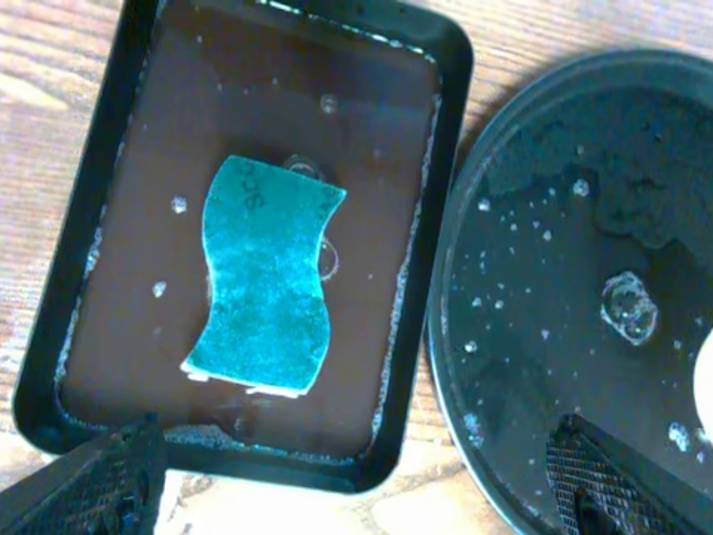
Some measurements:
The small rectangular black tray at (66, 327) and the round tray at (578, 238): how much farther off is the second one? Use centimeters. 7.5 centimeters.
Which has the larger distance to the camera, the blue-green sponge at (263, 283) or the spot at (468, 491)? The spot at (468, 491).
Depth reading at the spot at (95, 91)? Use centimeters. 26.9 centimeters.
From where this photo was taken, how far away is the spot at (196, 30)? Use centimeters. 27.6 centimeters.
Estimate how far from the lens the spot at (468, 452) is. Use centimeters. 28.9 centimeters.
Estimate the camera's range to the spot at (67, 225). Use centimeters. 22.8 centimeters.
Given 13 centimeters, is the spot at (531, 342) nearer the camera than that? No.
